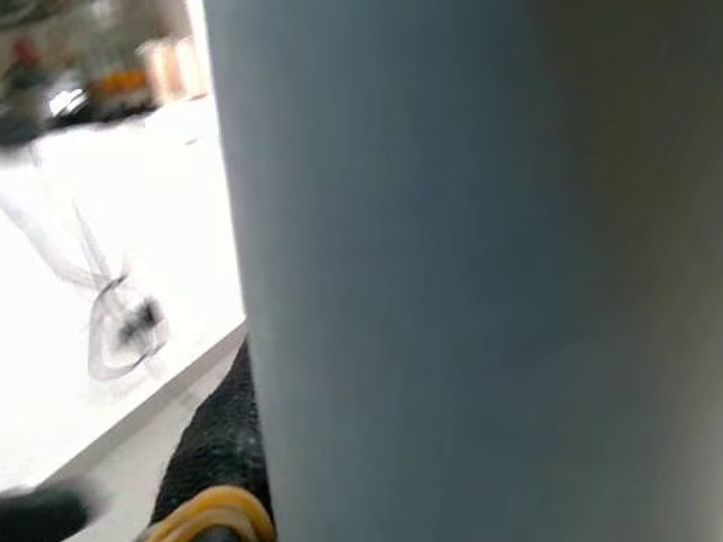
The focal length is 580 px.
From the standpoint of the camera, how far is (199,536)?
0.210 feet

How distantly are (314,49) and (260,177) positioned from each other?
0.013m

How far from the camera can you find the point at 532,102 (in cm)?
4.0

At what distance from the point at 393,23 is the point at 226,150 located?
22 millimetres

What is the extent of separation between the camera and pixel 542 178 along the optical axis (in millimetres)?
42

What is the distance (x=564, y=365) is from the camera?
48mm

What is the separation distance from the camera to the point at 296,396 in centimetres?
5.8

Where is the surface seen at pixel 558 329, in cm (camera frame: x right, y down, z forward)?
(1.6, 0.5, 4.6)

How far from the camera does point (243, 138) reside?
0.167 ft

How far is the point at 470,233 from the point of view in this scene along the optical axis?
0.044m

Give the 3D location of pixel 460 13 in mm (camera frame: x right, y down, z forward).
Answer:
(7, -18, 39)

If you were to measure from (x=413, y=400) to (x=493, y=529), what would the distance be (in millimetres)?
17

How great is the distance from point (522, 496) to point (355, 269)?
0.089ft

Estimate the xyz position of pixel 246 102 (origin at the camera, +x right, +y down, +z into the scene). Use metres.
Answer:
(-0.010, -0.014, 0.049)

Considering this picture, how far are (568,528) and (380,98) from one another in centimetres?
4.4

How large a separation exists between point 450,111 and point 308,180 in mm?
13

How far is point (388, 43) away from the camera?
4.1 cm

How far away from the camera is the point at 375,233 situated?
4.7 cm
